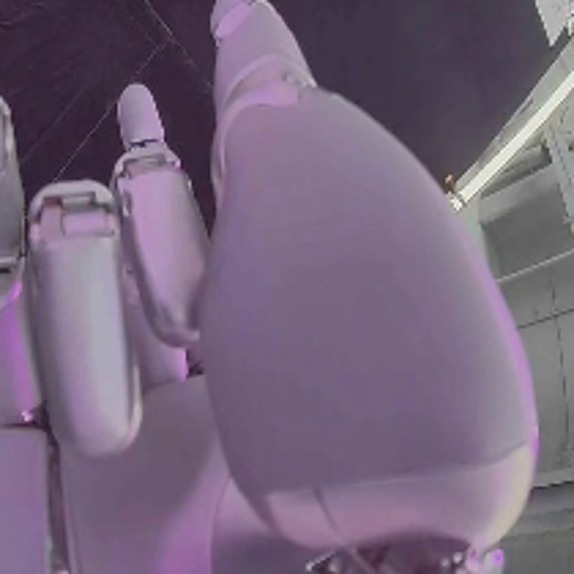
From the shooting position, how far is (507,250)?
2.776 meters

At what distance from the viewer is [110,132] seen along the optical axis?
75.1 centimetres

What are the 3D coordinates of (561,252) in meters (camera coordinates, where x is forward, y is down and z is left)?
(2.301, -0.064, -1.977)

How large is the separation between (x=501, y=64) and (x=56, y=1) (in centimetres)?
127.1

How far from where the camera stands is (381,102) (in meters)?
1.026

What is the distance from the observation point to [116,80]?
2.480ft

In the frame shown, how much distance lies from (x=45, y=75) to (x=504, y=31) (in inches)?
49.96

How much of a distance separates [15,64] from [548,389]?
310.1 cm

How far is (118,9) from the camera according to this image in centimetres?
74.0

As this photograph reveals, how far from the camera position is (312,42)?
93.0cm

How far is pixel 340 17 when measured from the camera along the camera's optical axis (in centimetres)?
89.3

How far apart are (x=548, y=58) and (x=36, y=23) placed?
1477 mm

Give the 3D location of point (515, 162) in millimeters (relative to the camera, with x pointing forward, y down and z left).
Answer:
(2734, -714, -1944)

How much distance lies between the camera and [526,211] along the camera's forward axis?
2.630 metres

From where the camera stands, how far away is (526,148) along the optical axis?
2632mm

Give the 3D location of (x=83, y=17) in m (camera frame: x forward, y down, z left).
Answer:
(0.678, -0.486, 0.485)

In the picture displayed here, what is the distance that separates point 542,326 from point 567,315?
0.659ft
